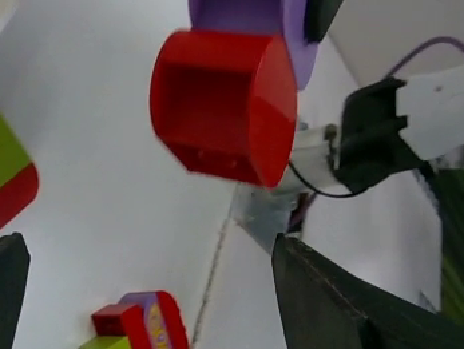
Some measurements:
[request] From the camera's viewpoint, is the red brick at 222,106 closer in than point 234,177?
[reply] Yes.
[request] So how far is point 108,219 from the red brick at 222,106, in cm? Round it.
[reply] Somewhere around 27 cm.
[request] Depth of point 266,249 from the viewer, in cm? Round it.
[reply] 56 cm.
[request] Can you tell how far point 446,329 is from the camera, in cm? Round it.
[reply] Point 446,329 sits about 8 cm away.
[request] Camera-to-point 161,238 range, in cm? Round it.
[reply] I'd say 44 cm.
[request] Depth-wise, which is further back, point 86,155 or point 188,308?
[reply] Point 188,308 is farther.
[request] How far is it from point 86,155 over to point 446,329, in cm? Round it.
[reply] Around 34 cm.
[request] how far point 266,249 from point 188,308
In cm, please. Round it.
[reply] Somewhere around 14 cm.
